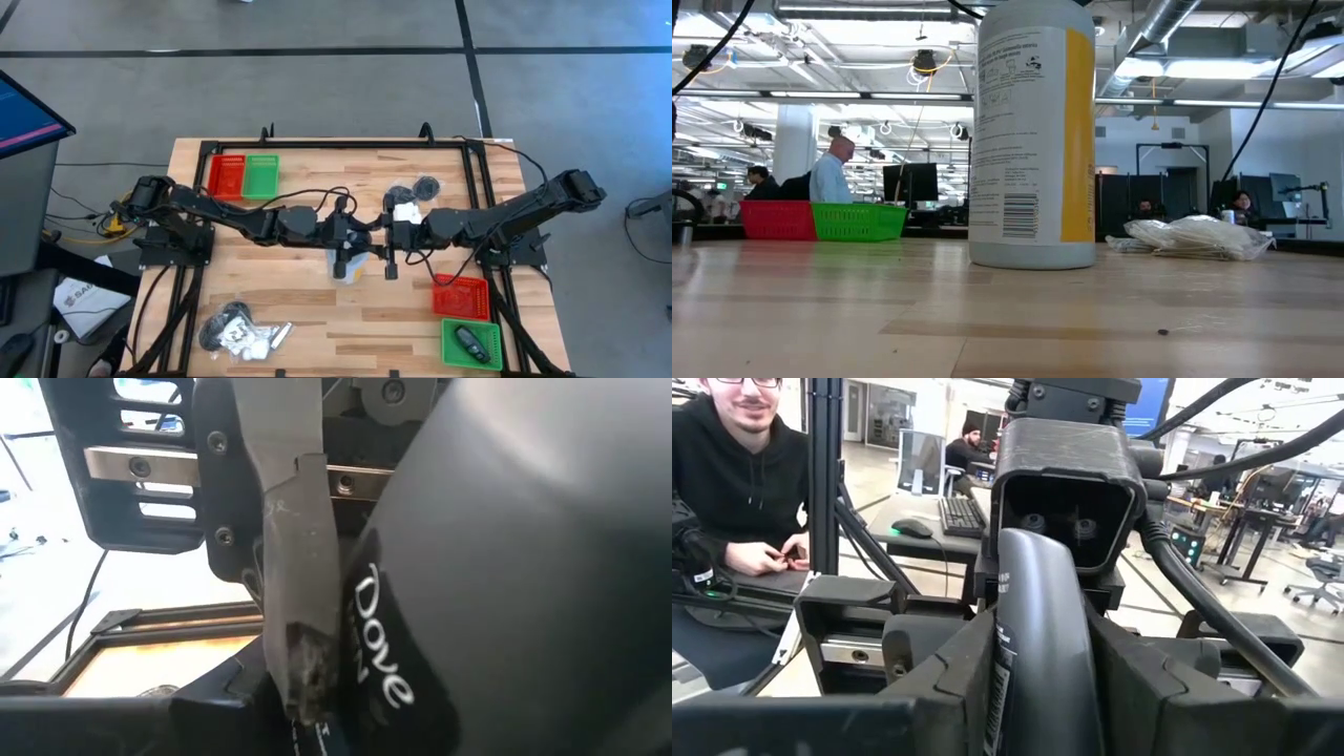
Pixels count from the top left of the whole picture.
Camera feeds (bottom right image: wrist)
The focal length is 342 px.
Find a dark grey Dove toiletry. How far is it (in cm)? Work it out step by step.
Position in the image: (1046, 652)
Endpoints: (995, 642), (1090, 642)
Size in pixels = 1090 − 995 = 95 px
Actual size ≈ 2.3 cm
Depth = focal length × actual size ÷ size in pixels = 342 × 2.3 ÷ 95 = 8.3 cm
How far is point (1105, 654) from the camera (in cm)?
8.7
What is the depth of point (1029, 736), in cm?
7.2
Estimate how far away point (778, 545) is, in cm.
75.6
